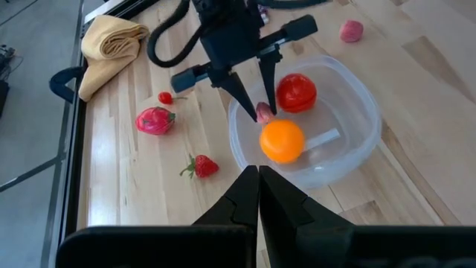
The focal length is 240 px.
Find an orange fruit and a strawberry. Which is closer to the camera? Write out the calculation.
Orange fruit: pixel (281, 138), depth ≈ 28.6 cm
Strawberry: pixel (202, 166), depth ≈ 34.1 cm
Depths: 28.6 < 34.1
Answer: orange fruit
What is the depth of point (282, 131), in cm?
28.9
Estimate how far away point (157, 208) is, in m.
0.360
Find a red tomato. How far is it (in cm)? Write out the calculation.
Pixel: (296, 92)
Edge pixels: (277, 93), (317, 93)
Size in the image = 317 − 277 = 40 px
Actual size ≈ 5.1 cm
Distance = focal length × actual size ÷ size in the image = 240 × 5.1 ÷ 40 = 30.6 cm
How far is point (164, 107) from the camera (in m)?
0.451
